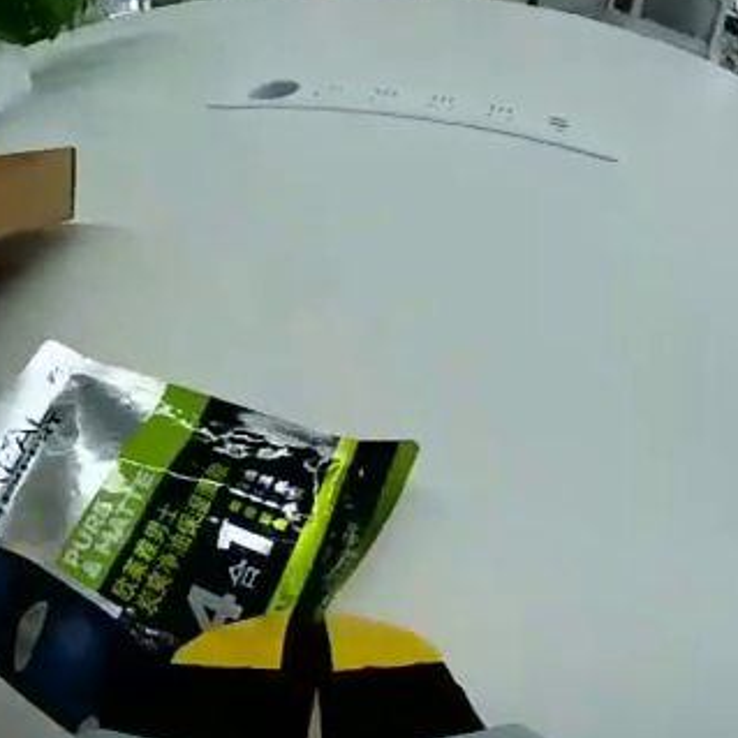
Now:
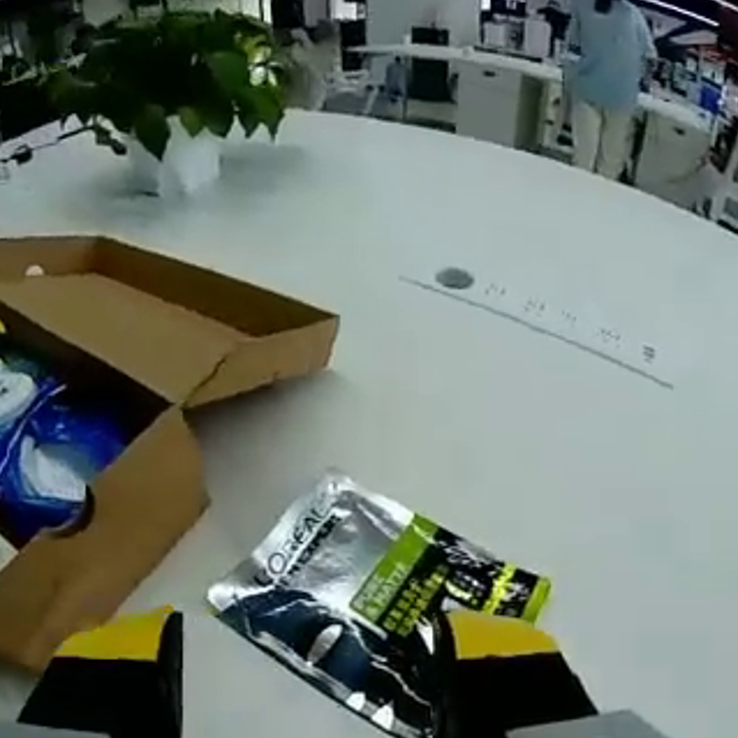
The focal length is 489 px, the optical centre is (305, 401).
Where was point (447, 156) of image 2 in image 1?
[293, 6]
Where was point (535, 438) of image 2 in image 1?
[387, 234]
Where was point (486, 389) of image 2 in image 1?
[305, 189]
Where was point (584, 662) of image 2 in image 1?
[533, 623]
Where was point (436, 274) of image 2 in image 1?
[251, 92]
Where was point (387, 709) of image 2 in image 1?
out of view
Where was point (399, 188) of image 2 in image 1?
[224, 38]
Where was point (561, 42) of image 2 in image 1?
out of view
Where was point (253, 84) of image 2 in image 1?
out of view
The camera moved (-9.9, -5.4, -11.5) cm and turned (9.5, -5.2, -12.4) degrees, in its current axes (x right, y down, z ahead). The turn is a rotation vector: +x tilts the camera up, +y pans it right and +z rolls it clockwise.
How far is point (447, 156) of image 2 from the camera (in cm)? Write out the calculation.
Same point in image 1: (293, 6)
Lens distortion: too large to triangulate
Depth by eye ≈ 76.7 cm
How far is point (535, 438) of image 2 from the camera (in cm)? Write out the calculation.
Same point in image 1: (387, 234)
Lens distortion: too large to triangulate
Depth by eye ≈ 32.3 cm
